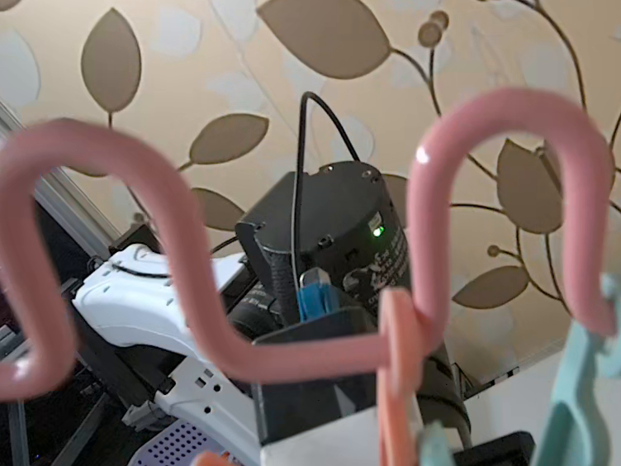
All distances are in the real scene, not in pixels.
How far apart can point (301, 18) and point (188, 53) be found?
0.484ft

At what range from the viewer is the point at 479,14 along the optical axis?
0.61 m

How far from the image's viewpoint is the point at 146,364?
522 millimetres

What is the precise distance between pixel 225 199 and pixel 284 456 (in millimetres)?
662

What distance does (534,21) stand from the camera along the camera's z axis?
601 mm

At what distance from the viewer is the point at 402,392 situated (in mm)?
91

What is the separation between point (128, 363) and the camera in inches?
20.55

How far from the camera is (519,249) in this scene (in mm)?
727

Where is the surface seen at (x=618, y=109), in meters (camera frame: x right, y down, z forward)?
(0.375, -0.141, 0.617)

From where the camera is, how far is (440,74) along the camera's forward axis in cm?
65.2

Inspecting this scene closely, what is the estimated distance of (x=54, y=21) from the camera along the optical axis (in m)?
0.74

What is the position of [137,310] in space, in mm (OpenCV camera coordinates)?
(-119, 52, 433)

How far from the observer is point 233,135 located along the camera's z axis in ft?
2.46

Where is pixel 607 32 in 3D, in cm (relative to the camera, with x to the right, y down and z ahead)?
(34.3, -21.6, 58.5)

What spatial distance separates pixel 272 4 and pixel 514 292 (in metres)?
0.47

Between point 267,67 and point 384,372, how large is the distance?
2.119ft

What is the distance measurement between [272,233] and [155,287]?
200 mm
